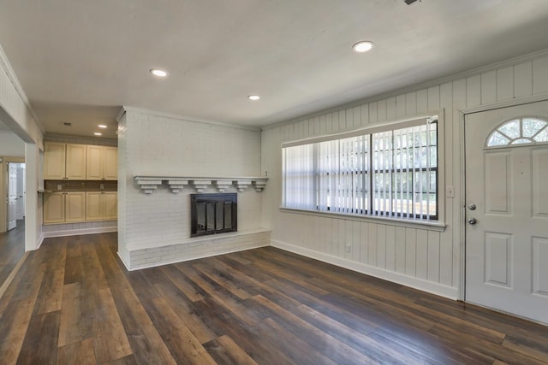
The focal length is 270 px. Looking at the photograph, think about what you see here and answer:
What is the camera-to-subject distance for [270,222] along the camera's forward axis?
18.5 ft

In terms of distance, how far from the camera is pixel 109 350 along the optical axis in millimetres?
2057

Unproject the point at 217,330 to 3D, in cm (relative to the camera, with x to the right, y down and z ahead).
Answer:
(-50, 130, 235)

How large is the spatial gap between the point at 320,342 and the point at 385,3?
2.57 m

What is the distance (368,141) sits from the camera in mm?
3805

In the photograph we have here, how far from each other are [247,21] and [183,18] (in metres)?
0.46

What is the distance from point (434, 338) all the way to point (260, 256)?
2.96m

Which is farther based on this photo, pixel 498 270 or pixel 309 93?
pixel 309 93

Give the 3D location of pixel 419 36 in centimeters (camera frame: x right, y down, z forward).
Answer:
(120, -121, 222)

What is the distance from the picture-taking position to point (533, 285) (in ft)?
8.26

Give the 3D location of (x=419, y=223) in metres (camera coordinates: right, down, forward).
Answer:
(1.76, 0.50, 3.26)

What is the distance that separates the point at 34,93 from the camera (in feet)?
11.7

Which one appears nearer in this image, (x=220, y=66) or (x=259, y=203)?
(x=220, y=66)

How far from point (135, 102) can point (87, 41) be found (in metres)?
1.76

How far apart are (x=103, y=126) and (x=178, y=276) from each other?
3.93 metres

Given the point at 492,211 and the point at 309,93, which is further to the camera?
the point at 309,93

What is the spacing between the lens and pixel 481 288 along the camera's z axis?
281cm

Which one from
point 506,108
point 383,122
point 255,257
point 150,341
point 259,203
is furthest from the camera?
point 259,203

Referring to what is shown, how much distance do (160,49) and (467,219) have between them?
3556mm

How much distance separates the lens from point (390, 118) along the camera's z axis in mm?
3545

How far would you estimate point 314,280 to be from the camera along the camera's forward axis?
11.7ft

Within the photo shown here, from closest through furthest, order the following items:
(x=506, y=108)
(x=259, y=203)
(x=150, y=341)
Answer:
(x=150, y=341)
(x=506, y=108)
(x=259, y=203)

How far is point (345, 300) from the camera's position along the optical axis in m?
2.97
